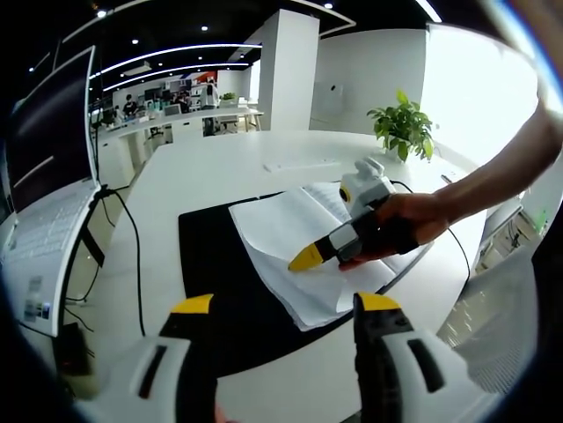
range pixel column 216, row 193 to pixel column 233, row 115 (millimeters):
2121
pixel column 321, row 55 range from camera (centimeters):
274
